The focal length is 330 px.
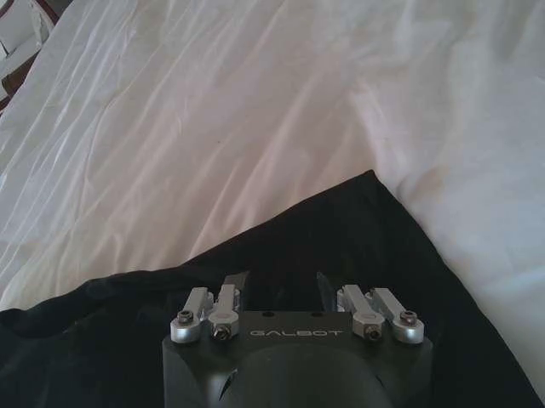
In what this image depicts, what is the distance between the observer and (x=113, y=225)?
0.399 metres

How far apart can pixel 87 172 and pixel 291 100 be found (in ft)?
1.064

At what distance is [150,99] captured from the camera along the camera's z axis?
0.507m

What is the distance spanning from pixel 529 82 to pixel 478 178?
0.074 m

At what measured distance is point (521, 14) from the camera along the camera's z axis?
0.825 feet

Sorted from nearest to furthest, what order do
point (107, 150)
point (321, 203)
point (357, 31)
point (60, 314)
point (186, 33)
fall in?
1. point (321, 203)
2. point (60, 314)
3. point (357, 31)
4. point (107, 150)
5. point (186, 33)

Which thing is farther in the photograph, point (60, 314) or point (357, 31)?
point (357, 31)

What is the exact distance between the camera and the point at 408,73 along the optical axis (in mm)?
290

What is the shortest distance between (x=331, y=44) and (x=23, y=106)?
2.801ft

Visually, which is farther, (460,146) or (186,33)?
(186,33)

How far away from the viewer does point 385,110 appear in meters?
0.287

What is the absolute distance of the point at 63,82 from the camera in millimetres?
807

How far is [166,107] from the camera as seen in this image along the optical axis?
1.533 feet

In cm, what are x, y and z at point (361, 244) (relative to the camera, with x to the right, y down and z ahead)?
(6.4, 2.6, 23.2)

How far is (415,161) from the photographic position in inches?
9.67

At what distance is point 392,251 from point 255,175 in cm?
15.5

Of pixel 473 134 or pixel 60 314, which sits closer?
pixel 473 134

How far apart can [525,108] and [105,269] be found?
0.399 metres

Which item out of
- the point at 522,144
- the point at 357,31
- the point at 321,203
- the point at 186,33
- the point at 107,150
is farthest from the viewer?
the point at 186,33

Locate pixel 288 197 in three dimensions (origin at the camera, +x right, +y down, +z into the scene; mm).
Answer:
(17, -8, 292)

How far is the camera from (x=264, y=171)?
0.324 m

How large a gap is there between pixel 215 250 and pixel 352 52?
24.6 centimetres

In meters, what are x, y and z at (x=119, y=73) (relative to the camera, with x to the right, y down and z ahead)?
(-0.281, -0.251, 0.623)
